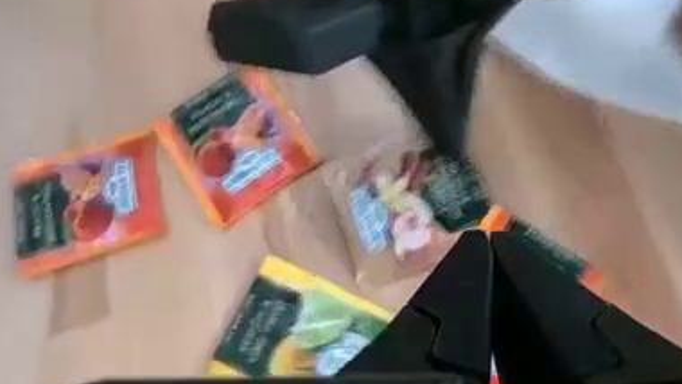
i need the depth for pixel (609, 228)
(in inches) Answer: 10.7 inches.
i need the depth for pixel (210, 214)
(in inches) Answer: 12.7 inches.
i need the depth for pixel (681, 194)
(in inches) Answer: 10.6 inches.
